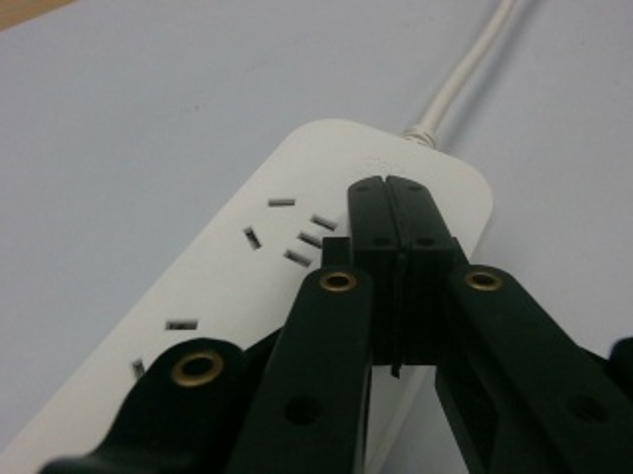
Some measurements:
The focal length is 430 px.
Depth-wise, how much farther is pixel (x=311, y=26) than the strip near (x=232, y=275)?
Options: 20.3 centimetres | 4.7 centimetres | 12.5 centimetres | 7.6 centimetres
12.5 centimetres
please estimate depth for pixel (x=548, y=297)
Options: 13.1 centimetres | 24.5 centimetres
13.1 centimetres
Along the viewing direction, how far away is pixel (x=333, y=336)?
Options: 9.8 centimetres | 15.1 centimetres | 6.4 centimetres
6.4 centimetres
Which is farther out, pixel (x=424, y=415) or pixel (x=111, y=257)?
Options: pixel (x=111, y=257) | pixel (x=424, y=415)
pixel (x=111, y=257)
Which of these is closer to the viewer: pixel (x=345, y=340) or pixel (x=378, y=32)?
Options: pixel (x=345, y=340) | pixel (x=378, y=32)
pixel (x=345, y=340)
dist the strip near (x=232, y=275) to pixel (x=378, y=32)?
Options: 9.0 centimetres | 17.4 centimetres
17.4 centimetres
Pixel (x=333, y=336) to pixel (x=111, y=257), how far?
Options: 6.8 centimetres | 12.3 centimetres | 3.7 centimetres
12.3 centimetres
